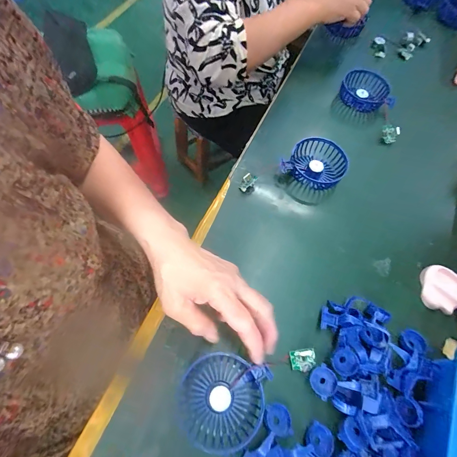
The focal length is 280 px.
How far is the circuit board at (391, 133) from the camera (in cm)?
51.0
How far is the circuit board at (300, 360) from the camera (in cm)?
33.5
